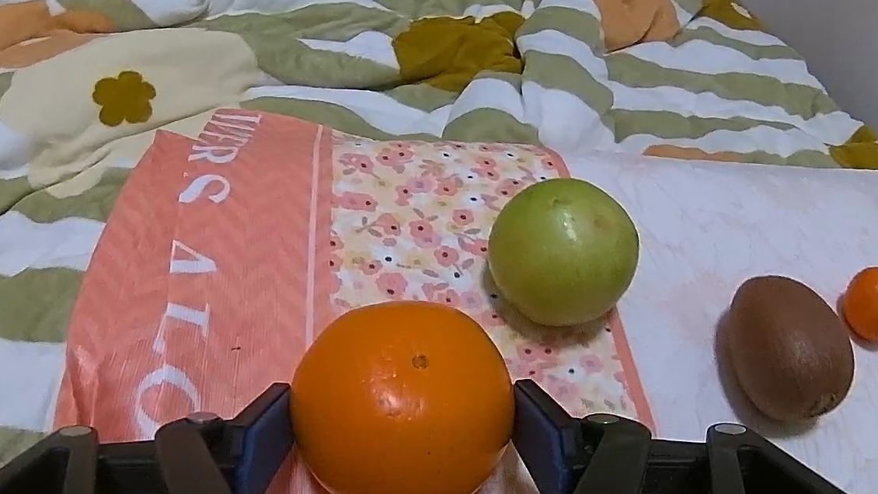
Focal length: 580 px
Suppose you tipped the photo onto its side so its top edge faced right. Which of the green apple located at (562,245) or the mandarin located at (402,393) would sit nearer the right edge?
the green apple
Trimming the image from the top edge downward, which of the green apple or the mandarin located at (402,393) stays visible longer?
the mandarin
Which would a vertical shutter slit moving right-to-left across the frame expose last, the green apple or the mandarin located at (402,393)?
the mandarin
